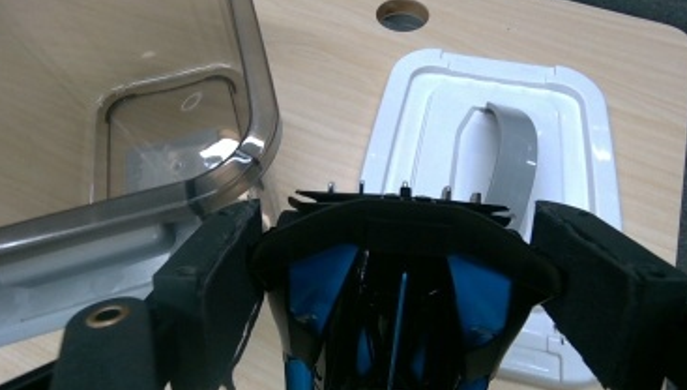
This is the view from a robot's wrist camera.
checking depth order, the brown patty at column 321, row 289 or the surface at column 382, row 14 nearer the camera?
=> The camera can't see the brown patty from here.
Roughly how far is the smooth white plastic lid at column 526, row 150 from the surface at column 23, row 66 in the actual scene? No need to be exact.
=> The segment joining the smooth white plastic lid at column 526, row 150 and the surface at column 23, row 66 has a length of 358 millimeters.
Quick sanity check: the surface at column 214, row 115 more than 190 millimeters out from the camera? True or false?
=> true
